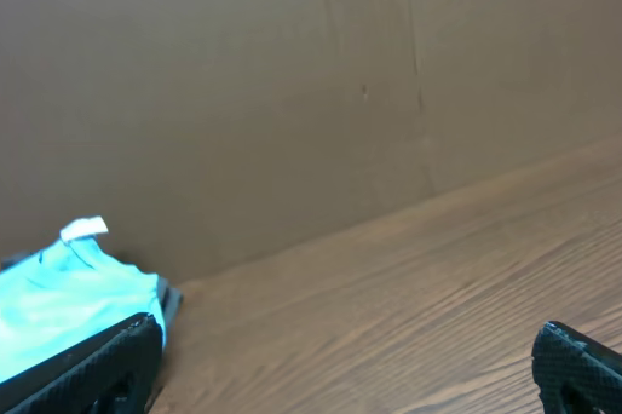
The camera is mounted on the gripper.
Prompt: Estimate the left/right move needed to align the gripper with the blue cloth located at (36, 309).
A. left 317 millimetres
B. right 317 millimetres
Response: A

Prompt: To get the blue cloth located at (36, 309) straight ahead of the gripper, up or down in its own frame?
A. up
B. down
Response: B

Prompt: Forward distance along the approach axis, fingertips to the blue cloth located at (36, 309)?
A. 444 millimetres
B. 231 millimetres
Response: B

